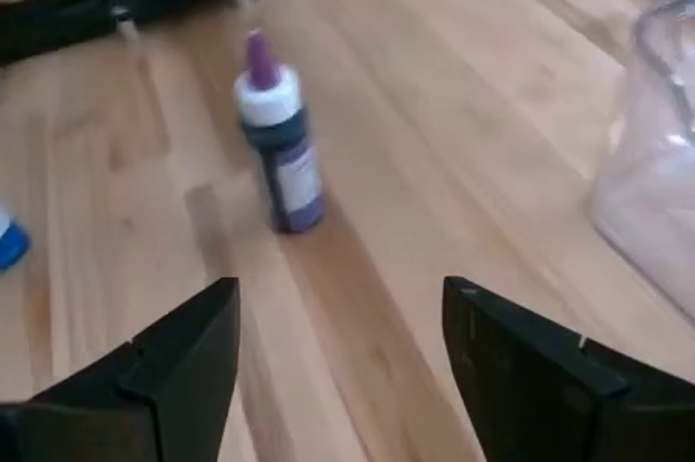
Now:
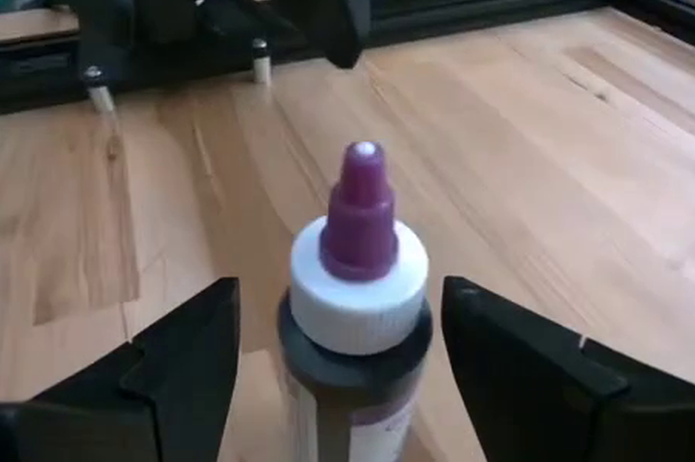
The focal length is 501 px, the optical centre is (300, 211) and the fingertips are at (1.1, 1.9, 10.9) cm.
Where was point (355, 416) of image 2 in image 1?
[279, 158]
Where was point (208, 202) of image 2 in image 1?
[210, 93]
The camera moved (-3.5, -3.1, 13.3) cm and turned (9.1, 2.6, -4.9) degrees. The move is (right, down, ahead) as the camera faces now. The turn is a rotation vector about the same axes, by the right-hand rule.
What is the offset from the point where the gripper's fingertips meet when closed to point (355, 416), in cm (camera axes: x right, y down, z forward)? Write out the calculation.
In image 1: (279, 158)
Lens distortion: small
With the camera's turn undone = (279, 158) rotated by (-9.1, -2.6, 4.9) degrees = (257, 235)
Disparity in y = 235 − 416 = -181 px
Pixels from centre = 235 − 211 = 24 px
Depth = (focal length × move down − pixels from centre × move ahead) / disparity = (501 × (-3.1) − 24 × 13.3) / (-181) = (-1553.1 − 319.2) / (-181) = -1872.3 / (-181) = 10.3 cm
Right of the camera = (x − centre x) × depth / focal length = (355 − 300) × 10.3 / 501 = 1.1 cm
Down from the camera = (y − centre y) × depth / focal length = (416 − 211) × 10.3 / 501 = 4.2 cm
Offset = (right, down, depth) − fingertips = (1.1, 4.2, 10.3) − (1.1, 1.9, 10.9) = (0.0, 2.3, -0.6) cm
Between the fingers? no
